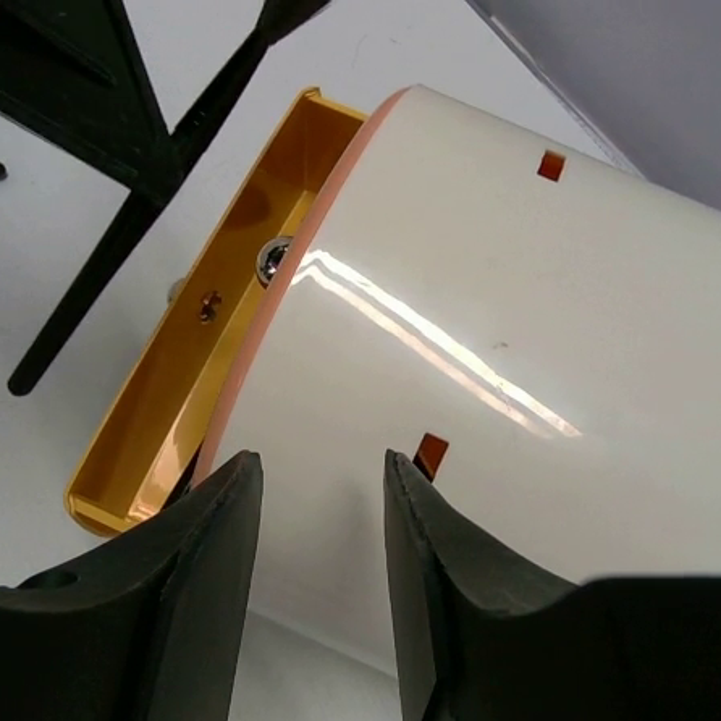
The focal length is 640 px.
How far to the side of the end effector does the black brush at column 252, row 55 lie?
Answer: Approximately 25mm left.
Along the line the hand is pointing, how far ahead of the fingertips does the black brush at column 252, row 55 lie?
Answer: Around 129mm forward.
